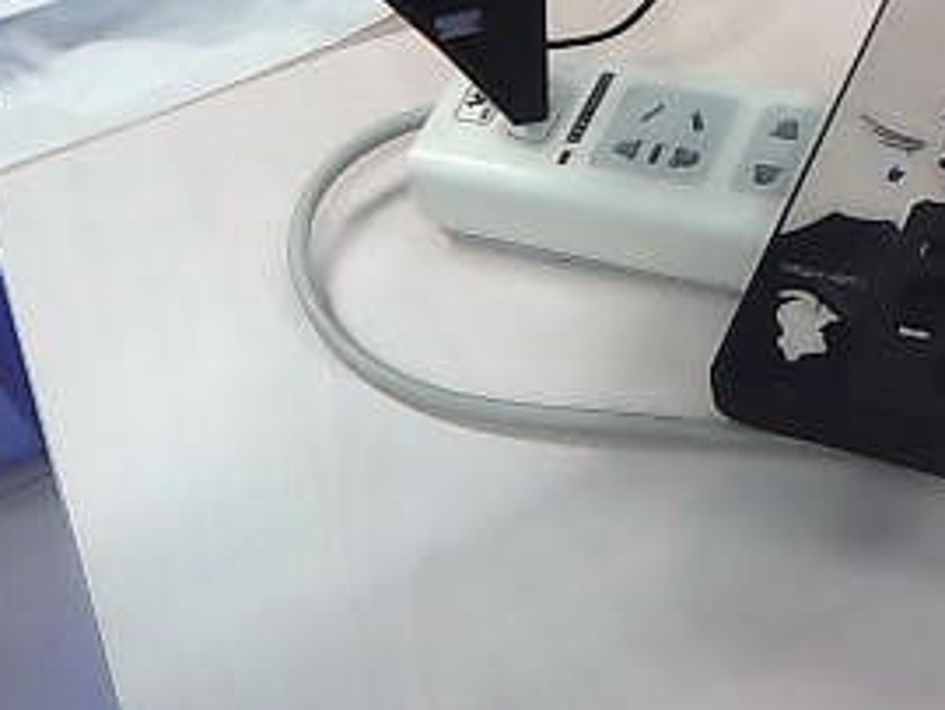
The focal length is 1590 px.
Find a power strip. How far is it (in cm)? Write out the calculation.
Position in the image: (663, 173)
Edges: (589, 262), (629, 66)
Span in the image = √((629 - 589)² + (262 - 66)²) = 200 px
True span ≈ 6.0 cm
Distance from the camera = focal length × true span / span in the image = 1590 × 6.0 / 200 = 47.7 cm
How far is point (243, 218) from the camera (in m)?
0.52
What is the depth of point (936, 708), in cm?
36.1
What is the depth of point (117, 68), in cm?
58.6
